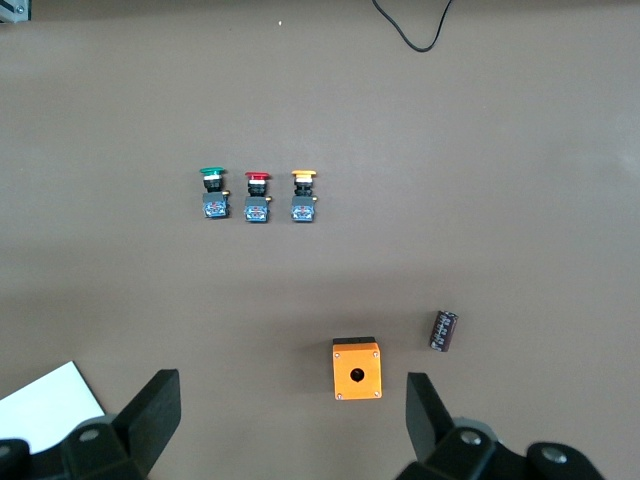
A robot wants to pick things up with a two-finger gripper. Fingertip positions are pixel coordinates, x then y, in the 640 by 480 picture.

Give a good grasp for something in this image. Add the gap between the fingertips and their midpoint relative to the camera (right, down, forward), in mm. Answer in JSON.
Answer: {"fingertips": [[287, 195], [320, 196]], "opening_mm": 54, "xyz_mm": [-30, -73, 627]}

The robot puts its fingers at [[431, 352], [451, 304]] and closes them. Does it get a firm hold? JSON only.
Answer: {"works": true}

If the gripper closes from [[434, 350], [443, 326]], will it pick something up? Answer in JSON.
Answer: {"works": false, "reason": "finger_hits_object"}

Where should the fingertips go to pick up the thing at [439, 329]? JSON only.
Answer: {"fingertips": [[423, 326], [459, 333]]}

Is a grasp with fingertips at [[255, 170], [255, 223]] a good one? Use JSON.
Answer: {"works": true}

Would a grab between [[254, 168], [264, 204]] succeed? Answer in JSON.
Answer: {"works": false, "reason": "finger_hits_object"}

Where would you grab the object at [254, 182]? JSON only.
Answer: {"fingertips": [[243, 196], [276, 198]]}

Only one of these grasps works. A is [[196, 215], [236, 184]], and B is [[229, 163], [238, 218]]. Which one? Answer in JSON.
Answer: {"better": "A", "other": "misses"}

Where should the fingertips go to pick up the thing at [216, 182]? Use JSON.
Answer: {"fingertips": [[200, 193], [234, 191]]}

